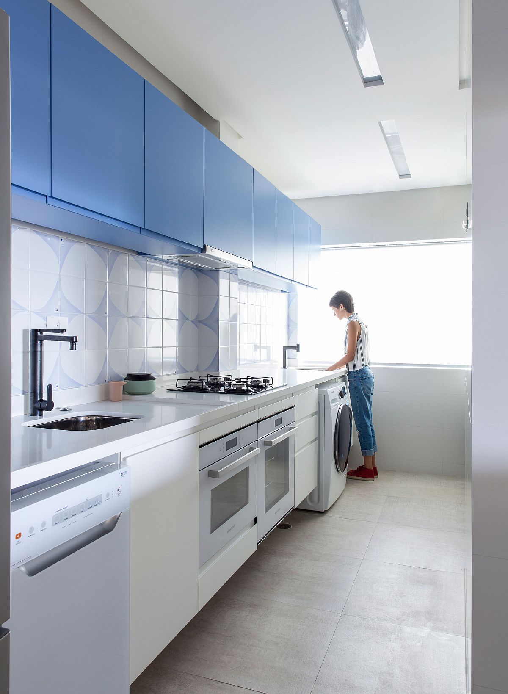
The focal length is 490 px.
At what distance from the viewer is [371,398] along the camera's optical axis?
4.32 meters

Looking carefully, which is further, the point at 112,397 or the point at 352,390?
the point at 352,390

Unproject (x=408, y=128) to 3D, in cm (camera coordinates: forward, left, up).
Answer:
(317, -99, 140)

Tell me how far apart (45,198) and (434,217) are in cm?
376

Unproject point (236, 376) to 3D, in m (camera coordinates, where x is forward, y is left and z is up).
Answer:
(3.13, 0.11, -0.19)

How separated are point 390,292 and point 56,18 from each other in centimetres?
377

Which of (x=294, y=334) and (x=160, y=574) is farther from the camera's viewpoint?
(x=294, y=334)

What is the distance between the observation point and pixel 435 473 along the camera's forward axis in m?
4.40

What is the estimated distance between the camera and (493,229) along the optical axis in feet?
4.43

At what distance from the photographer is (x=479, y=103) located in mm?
1353

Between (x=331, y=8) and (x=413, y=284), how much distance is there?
3.00 meters

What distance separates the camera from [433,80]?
8.41 feet

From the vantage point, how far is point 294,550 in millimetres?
2754

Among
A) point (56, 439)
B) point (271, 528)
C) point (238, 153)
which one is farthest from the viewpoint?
point (238, 153)

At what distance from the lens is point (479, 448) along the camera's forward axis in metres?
1.37

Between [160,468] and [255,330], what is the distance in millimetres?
2543

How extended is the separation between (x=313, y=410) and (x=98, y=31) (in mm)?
2345

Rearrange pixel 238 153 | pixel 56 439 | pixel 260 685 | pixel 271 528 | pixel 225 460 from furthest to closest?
pixel 238 153, pixel 271 528, pixel 225 460, pixel 260 685, pixel 56 439

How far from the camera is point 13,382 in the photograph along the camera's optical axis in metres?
1.72

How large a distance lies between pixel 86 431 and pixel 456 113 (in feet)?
9.07

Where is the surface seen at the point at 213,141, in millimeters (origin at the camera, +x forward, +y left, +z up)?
(2510, 203, 1043)

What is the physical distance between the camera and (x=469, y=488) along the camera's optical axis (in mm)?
1641

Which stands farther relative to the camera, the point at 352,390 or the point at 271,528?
the point at 352,390
